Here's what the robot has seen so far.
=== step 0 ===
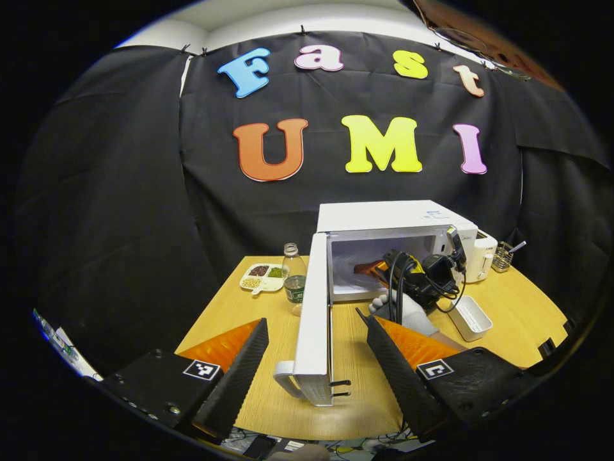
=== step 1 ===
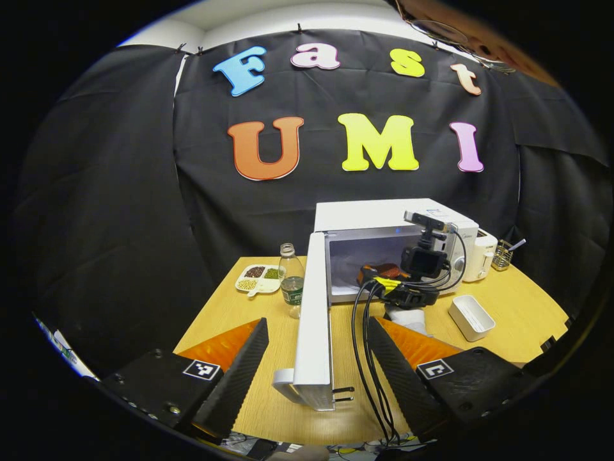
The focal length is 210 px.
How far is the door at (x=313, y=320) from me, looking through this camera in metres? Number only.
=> 0.175
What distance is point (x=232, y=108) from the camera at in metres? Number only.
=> 0.669
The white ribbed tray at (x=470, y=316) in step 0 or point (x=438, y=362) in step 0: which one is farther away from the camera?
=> white ribbed tray at (x=470, y=316) in step 0
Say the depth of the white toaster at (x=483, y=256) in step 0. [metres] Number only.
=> 0.438
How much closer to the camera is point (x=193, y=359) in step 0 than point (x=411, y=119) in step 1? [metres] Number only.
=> 0.608
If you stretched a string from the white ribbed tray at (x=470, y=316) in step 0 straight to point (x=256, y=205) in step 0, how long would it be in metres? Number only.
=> 0.850
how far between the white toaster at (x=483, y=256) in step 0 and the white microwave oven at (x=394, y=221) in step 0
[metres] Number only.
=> 0.339
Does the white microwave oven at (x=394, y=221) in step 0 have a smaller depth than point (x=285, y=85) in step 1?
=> yes
